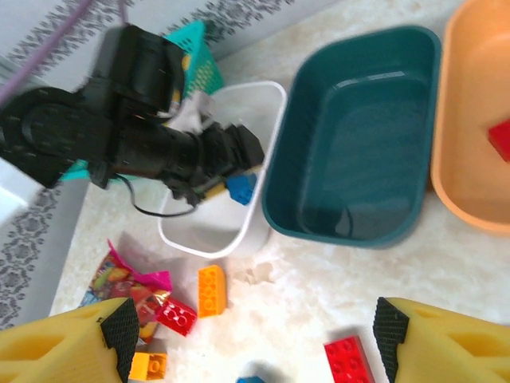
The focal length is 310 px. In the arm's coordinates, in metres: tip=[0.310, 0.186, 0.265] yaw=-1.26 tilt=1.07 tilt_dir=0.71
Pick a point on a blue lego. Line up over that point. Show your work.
Blue lego: pixel (240, 189)
Where the gripper would land: (416, 343)
Error right in the image ≈ -0.171 m
Error up in the image ≈ 0.191 m
Image right, in the arm's axes = (cos(yaw), sin(yaw)) = (cos(-1.26), sin(-1.26)) = (0.306, -0.952)
Image up, in the arm's axes = (-sin(yaw), cos(yaw)) = (0.952, 0.306)
Move = error right × image right + error up × image up = -0.171 × (0.306, -0.952) + 0.191 × (0.952, 0.306) = (0.130, 0.221) m
New position = tip + move = (0.310, 0.186) + (0.130, 0.221) = (0.440, 0.407) m
Distance to move = √(0.130² + 0.221²) = 0.256 m
Lined up before the move (within 0.02 m)? 0.256 ≥ 0.02, so no
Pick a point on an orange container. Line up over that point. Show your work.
Orange container: pixel (478, 144)
Where the gripper would land: (416, 343)
Error right in the image ≈ 0.096 m
Error up in the image ≈ 0.174 m
Image right, in the arm's axes = (cos(yaw), sin(yaw)) = (cos(-1.26), sin(-1.26)) = (0.306, -0.952)
Image up, in the arm's axes = (-sin(yaw), cos(yaw)) = (0.952, 0.306)
Move = error right × image right + error up × image up = 0.096 × (0.306, -0.952) + 0.174 × (0.952, 0.306) = (0.195, -0.038) m
New position = tip + move = (0.310, 0.186) + (0.195, -0.038) = (0.505, 0.148) m
Distance to move = √(0.195² + (-0.038)²) = 0.199 m
Lined up before the move (within 0.02 m)? 0.199 ≥ 0.02, so no
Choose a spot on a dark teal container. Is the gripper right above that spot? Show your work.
Dark teal container: pixel (359, 152)
Where the gripper would land: (416, 343)
Error right in the image ≈ -0.017 m
Error up in the image ≈ 0.210 m
Image right, in the arm's axes = (cos(yaw), sin(yaw)) = (cos(-1.26), sin(-1.26)) = (0.306, -0.952)
Image up, in the arm's axes = (-sin(yaw), cos(yaw)) = (0.952, 0.306)
Move = error right × image right + error up × image up = -0.017 × (0.306, -0.952) + 0.210 × (0.952, 0.306) = (0.195, 0.080) m
New position = tip + move = (0.310, 0.186) + (0.195, 0.080) = (0.505, 0.266) m
Distance to move = √(0.195² + 0.080²) = 0.211 m
Lined up (within 0.02 m)? 0.211 ≥ 0.02, so no
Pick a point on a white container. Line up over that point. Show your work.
White container: pixel (214, 231)
Where the gripper would land: (416, 343)
Error right in the image ≈ -0.239 m
Error up in the image ≈ 0.156 m
Image right, in the arm's axes = (cos(yaw), sin(yaw)) = (cos(-1.26), sin(-1.26)) = (0.306, -0.952)
Image up, in the arm's axes = (-sin(yaw), cos(yaw)) = (0.952, 0.306)
Move = error right × image right + error up × image up = -0.239 × (0.306, -0.952) + 0.156 × (0.952, 0.306) = (0.075, 0.275) m
New position = tip + move = (0.310, 0.186) + (0.075, 0.275) = (0.385, 0.461) m
Distance to move = √(0.075² + 0.275²) = 0.285 m
Lined up before the move (within 0.02 m)? 0.285 ≥ 0.02, so no
